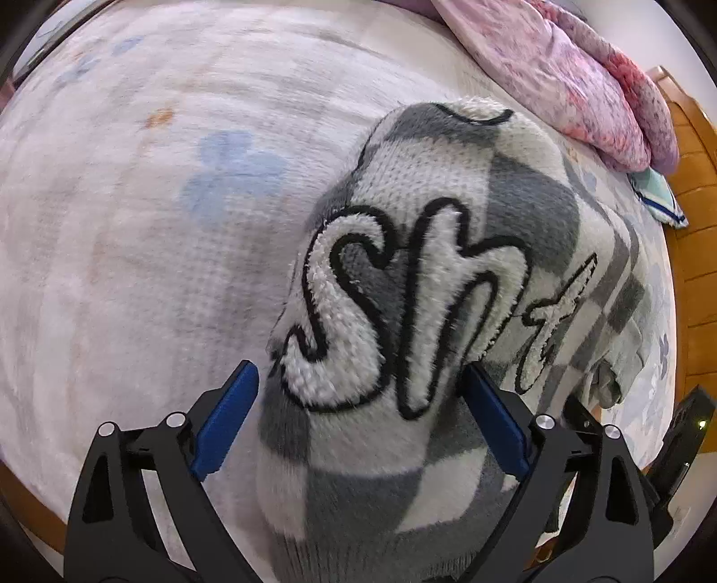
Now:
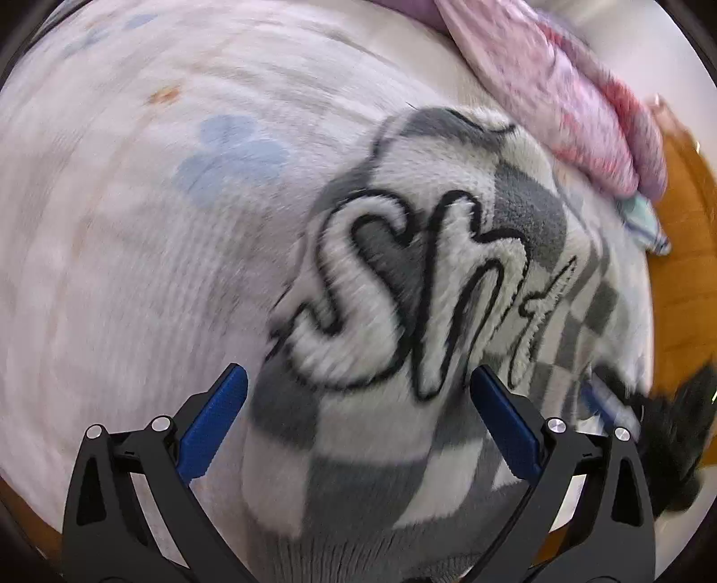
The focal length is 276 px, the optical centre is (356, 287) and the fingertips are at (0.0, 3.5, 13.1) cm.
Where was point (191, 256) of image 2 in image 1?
[202, 276]
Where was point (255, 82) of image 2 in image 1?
[248, 94]
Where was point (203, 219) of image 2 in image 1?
[210, 238]
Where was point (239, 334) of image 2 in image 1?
[254, 347]
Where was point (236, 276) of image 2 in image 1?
[247, 291]
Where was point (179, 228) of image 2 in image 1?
[187, 250]
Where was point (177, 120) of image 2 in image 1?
[175, 142]
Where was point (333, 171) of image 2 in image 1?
[331, 179]
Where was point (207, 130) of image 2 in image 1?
[205, 148]
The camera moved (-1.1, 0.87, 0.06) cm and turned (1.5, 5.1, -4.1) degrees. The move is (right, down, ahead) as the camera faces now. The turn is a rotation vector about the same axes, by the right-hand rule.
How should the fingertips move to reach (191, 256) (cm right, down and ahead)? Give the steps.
Match in image 1: (202, 276)
Lens distortion: too large to triangulate
Depth by eye ≈ 15.7 cm
Right of the camera ≈ -10.9 cm
Down from the camera ≈ -2.0 cm
Offset = (right, down, depth) − fingertips = (-10.9, -2.0, 15.7) − (0.0, 3.5, 13.1) = (-10.9, -5.5, 2.6) cm
Between the fingers? no
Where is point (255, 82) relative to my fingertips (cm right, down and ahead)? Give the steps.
Match in image 1: (248, 94)
Lens distortion: too large to triangulate
Depth by eye ≈ 19.6 cm
Right of the camera ≈ -9.7 cm
Down from the camera ≈ -19.7 cm
Offset = (right, down, depth) − fingertips = (-9.7, -19.7, 19.6) − (0.0, 3.5, 13.1) = (-9.7, -23.2, 6.5) cm
Between the fingers? no
